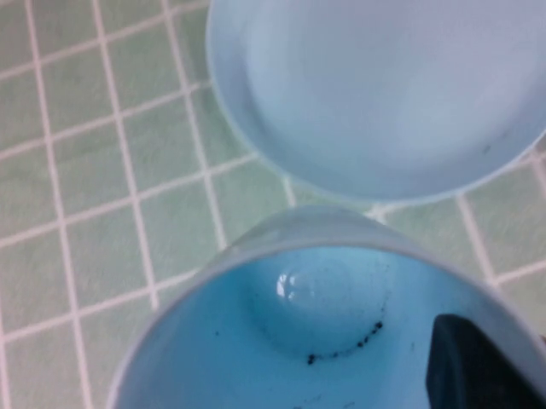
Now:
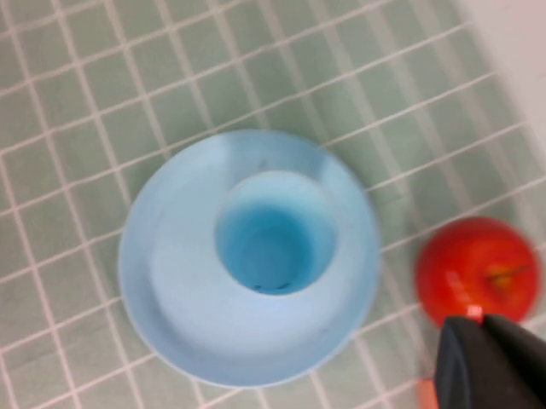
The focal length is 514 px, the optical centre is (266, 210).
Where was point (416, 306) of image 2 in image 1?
out of view
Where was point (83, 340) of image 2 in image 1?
[153, 135]
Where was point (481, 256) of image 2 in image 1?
out of view
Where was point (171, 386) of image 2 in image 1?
[261, 202]
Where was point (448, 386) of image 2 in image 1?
on the gripper
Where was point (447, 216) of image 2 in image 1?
out of view
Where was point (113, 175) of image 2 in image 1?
out of view
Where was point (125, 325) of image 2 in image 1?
[209, 122]
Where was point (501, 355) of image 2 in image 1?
on the gripper
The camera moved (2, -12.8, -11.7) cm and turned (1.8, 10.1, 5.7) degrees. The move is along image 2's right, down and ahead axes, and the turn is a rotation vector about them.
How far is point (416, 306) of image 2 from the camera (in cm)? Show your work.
Match in image 1: out of view, so can't triangulate
Depth ≈ 42.2 cm
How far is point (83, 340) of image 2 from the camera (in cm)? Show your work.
Match in image 1: (153, 135)
Lens distortion: small
Corrected for the turn = (153, 135) rotated by (-1.8, -10.1, -5.7) degrees = (47, 164)
Disparity in y = 164 − 340 = -176 px
Pixels from centre = 164 − 210 = -46 px
Depth = (focal length × move down − pixels from centre × move ahead) ÷ disparity = (514 × (-12.8) − (-46) × (-11.7)) ÷ (-176) = (-6579.2 − 538.2) ÷ (-176) = -7117.4 ÷ (-176) = 40.4 cm
